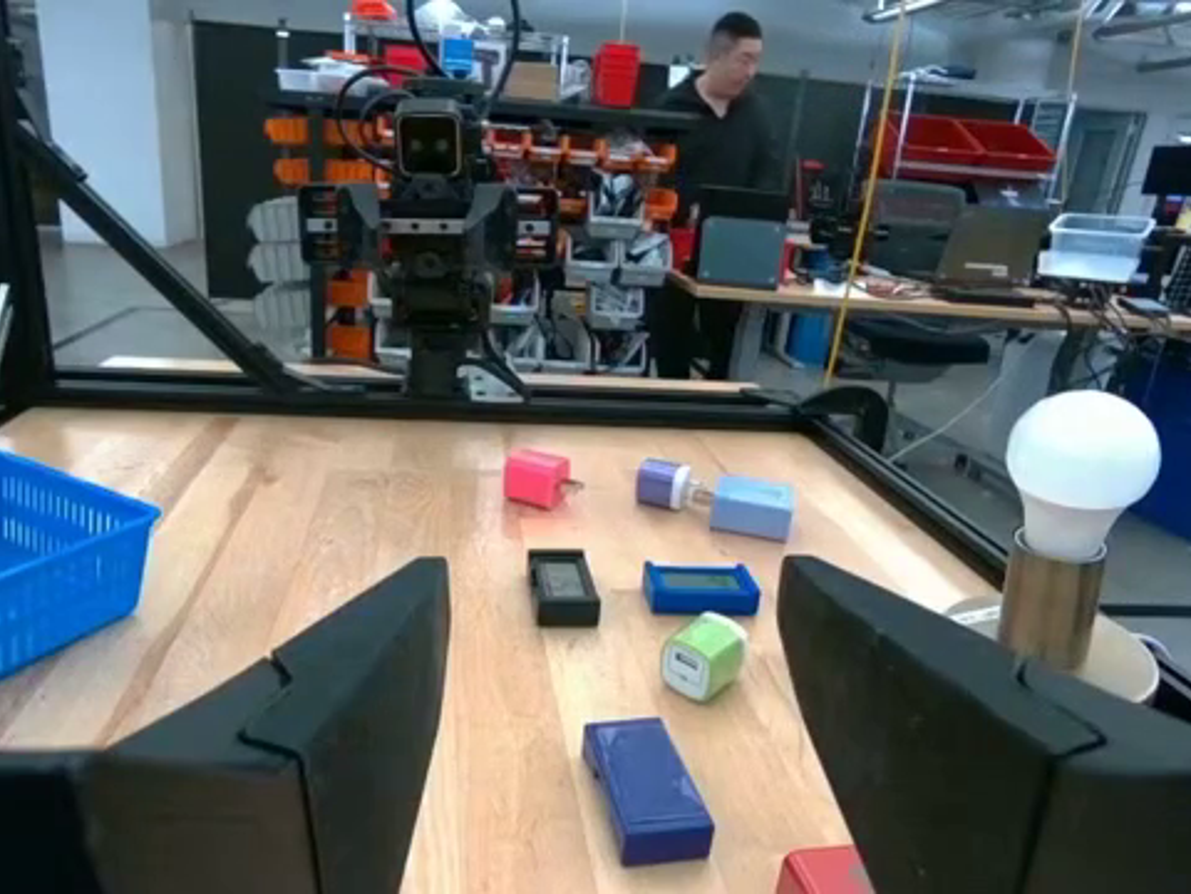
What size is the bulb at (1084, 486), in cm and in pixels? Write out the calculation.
True span ≈ 7.7 cm
Endpoints: (1084, 391), (1084, 559)
Apparent span = 559 - 391 = 168 px
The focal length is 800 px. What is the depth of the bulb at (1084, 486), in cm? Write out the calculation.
Depth = focal length × true span / apparent span = 800 × 7.7 / 168 = 36.7 cm
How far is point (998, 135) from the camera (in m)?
4.586
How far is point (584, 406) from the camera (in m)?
0.763
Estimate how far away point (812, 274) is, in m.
2.535
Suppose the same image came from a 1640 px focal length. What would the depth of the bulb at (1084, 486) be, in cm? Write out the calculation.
Depth = focal length × true span / apparent span = 1640 × 7.7 / 168 = 75.2 cm
